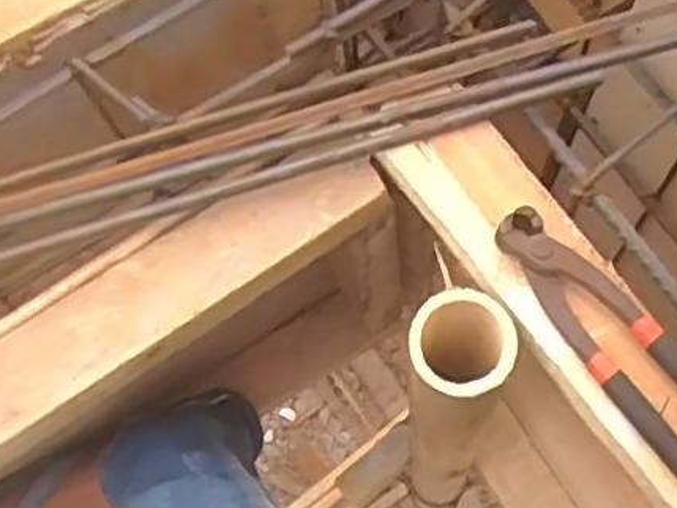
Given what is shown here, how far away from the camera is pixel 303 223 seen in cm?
54.1

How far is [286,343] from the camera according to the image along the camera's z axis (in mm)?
809

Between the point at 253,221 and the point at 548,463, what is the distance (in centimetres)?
52.2

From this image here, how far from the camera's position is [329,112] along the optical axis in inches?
21.37

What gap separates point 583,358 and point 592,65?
182 millimetres

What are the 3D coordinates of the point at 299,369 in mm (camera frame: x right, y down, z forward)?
(-35, 103, 810)

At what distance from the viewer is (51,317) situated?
0.534m

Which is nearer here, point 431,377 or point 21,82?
point 431,377

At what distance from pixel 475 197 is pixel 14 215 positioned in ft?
0.861

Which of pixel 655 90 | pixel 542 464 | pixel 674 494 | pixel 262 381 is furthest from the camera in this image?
pixel 542 464

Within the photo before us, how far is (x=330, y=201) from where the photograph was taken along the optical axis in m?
0.545

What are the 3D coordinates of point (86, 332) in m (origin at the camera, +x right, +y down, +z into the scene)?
(-0.144, 0.045, 0.530)

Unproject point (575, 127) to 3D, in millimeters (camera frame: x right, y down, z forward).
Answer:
(214, -115, 821)

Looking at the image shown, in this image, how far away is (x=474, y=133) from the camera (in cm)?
53.9

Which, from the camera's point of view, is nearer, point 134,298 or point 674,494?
point 674,494

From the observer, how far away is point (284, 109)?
21.66 inches

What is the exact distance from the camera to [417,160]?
1.761 feet

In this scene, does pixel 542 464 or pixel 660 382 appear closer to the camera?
pixel 660 382

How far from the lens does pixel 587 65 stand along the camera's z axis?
546mm

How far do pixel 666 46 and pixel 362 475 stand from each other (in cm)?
64.6

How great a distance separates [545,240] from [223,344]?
1.238ft

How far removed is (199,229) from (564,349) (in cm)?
22.0

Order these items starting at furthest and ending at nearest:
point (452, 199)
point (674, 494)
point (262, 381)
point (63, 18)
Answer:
point (262, 381) → point (63, 18) → point (452, 199) → point (674, 494)
